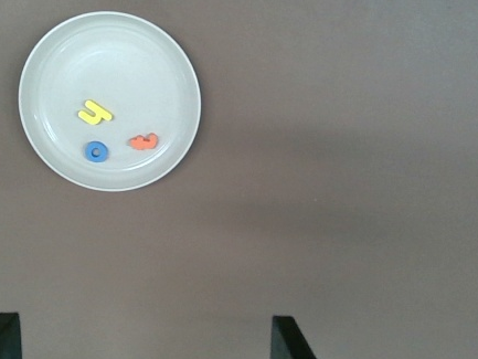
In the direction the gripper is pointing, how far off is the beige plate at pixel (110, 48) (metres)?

Close to 0.326 metres.

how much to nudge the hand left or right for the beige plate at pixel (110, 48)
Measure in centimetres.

Close to 6.0 centimetres to the left.

